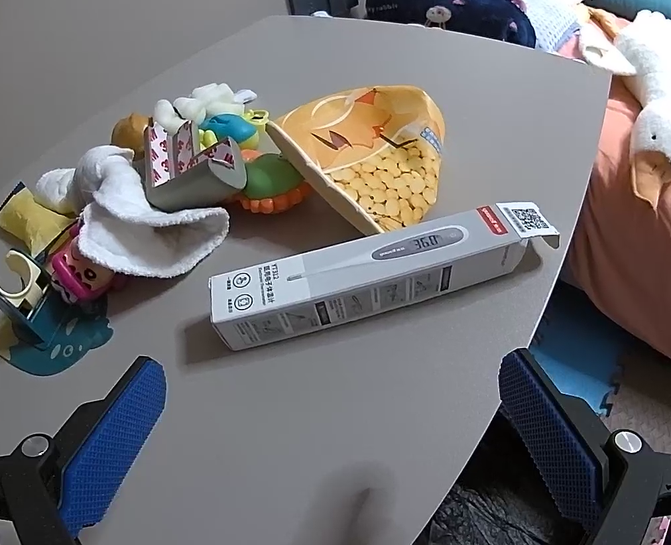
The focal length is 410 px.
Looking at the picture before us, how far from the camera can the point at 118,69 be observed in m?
0.401

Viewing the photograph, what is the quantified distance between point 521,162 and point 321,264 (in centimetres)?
16.0

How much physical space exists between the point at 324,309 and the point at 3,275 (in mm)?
269

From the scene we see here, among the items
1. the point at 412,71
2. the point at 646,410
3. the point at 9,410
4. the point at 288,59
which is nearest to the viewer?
the point at 9,410

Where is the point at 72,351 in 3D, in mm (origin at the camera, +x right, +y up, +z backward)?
(-149, -47, -194)

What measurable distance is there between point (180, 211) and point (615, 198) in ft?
2.525

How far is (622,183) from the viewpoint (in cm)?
62.2

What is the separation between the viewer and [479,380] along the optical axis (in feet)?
0.524

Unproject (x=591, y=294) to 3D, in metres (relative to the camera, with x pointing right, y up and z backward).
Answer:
(0.606, -0.063, -0.827)

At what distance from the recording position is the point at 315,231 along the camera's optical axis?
226 mm

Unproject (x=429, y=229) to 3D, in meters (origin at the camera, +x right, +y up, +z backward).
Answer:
(0.043, 0.019, -0.181)

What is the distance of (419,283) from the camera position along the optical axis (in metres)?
0.174

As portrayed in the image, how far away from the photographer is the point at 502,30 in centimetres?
49.9

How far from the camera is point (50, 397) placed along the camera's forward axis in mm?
176

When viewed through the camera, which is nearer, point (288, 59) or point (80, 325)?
point (80, 325)

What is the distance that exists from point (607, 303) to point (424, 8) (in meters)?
0.757

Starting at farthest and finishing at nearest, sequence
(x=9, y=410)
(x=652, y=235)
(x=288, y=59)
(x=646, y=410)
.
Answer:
1. (x=646, y=410)
2. (x=652, y=235)
3. (x=288, y=59)
4. (x=9, y=410)

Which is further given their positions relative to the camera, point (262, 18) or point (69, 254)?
point (262, 18)

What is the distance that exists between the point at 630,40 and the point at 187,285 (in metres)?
1.167

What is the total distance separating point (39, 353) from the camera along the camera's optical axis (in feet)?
0.638

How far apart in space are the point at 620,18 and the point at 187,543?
2.033 meters

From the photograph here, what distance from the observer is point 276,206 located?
0.220 meters

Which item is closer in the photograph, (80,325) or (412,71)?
(80,325)
